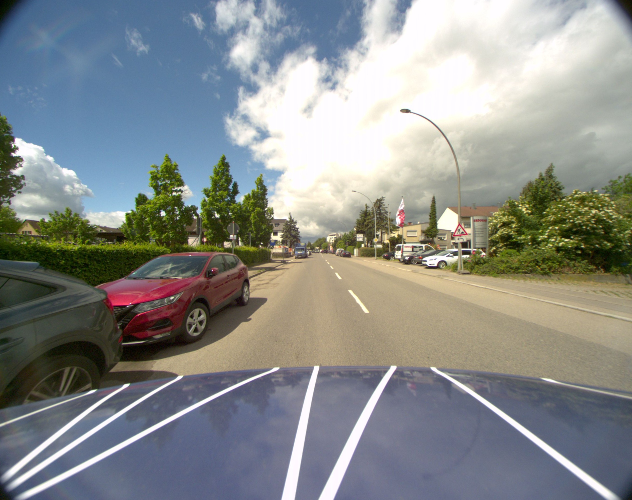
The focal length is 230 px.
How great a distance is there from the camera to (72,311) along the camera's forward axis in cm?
210

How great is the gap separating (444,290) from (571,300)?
135 inches

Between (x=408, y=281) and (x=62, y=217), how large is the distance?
155ft

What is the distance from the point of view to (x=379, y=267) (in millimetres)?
20243

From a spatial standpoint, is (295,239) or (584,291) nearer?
(584,291)

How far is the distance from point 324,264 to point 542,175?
3167 centimetres

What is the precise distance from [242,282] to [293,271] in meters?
11.7

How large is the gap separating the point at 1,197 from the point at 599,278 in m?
22.4

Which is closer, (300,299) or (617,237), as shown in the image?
(300,299)

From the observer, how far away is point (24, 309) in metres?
1.85

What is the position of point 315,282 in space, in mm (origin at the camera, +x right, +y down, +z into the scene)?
(-34, 1690, 11798)

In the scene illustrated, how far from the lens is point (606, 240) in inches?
462

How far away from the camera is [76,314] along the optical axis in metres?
2.14

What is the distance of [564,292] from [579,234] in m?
7.20

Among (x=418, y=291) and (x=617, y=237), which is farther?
(x=617, y=237)

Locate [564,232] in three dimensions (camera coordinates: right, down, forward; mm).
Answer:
(13592, -929, 12456)

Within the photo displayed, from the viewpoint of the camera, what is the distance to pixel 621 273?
11.8 metres

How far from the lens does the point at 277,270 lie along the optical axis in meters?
19.2

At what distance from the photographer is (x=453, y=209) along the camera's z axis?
186 feet

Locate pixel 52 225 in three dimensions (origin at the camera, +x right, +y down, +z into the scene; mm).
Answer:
(-37468, -3394, 32481)

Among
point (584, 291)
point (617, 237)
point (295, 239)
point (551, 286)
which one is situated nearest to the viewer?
point (584, 291)

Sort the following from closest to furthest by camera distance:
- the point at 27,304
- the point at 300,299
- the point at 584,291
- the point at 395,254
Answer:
the point at 27,304
the point at 300,299
the point at 584,291
the point at 395,254

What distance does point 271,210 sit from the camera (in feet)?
88.4
